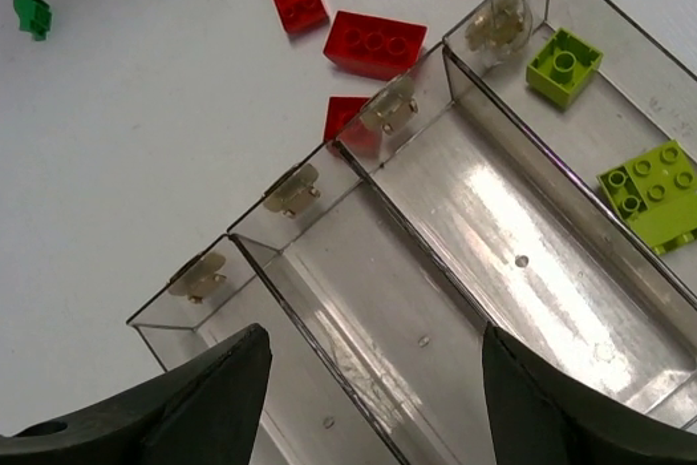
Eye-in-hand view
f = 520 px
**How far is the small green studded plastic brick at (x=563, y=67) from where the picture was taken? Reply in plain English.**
The small green studded plastic brick at (x=563, y=67) appears at a camera distance of 32.0 cm.

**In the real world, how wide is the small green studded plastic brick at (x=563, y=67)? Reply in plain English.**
The real-world width of the small green studded plastic brick at (x=563, y=67) is close to 3.5 cm.

